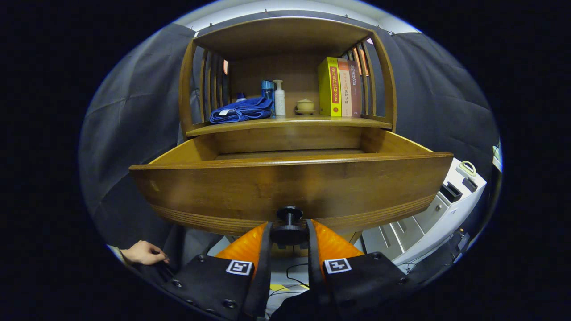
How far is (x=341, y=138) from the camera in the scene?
470 millimetres

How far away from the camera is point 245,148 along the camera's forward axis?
0.483 meters

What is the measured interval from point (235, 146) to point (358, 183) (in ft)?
1.411

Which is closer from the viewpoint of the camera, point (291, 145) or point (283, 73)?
point (291, 145)

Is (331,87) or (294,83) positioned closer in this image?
(331,87)

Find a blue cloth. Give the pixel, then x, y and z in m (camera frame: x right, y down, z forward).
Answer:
[241, 111], at (-0.142, -0.186, 0.389)

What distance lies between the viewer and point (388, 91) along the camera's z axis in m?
0.272

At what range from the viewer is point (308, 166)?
0.147 m

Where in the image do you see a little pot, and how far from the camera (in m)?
(305, 106), 0.556 m

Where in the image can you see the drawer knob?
(288, 227)

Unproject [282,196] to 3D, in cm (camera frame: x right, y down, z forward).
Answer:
(-0.7, 4.0, 16.2)

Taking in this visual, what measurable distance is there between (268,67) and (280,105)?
248 millimetres

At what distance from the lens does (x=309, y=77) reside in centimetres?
56.7

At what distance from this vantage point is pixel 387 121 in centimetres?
32.3

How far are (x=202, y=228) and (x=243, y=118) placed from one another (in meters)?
0.355

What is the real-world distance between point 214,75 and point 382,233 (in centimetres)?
98.9

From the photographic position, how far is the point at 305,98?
616 mm

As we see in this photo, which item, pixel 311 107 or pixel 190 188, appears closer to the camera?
pixel 190 188

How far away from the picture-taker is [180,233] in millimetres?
516

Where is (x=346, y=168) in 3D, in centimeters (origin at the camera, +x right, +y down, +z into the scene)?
(6.1, 0.3, 14.7)
